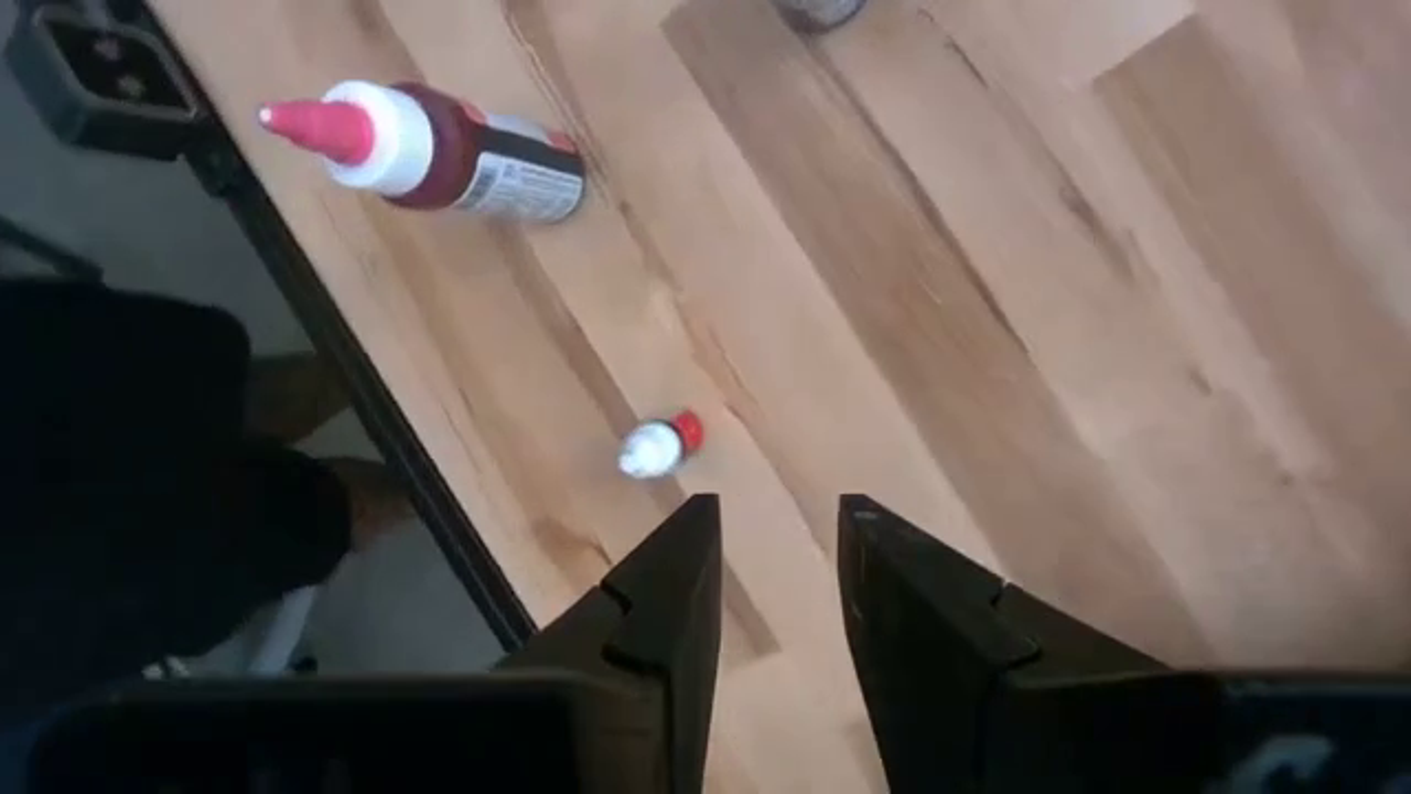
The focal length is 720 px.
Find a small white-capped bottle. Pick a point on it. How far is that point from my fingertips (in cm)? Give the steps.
Where the fingertips would meet: pixel (786, 521), depth ≈ 10.9 cm
Small white-capped bottle: pixel (658, 448), depth ≈ 23.6 cm
Forward = object depth − fingertip depth = 23.6 − 10.9 = 12.7 cm
Right of the fingertips ≈ -3.0 cm
Down from the fingertips ≈ -0.2 cm
Distance = √(forward² + right² + down²) = √(12.7² + (-3.0)² + (-0.2)²) = 13.1 cm
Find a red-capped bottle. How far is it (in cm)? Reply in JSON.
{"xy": [431, 153], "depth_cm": 18.9}
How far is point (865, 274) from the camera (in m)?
0.24
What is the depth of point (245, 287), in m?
0.32
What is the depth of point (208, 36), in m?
0.31
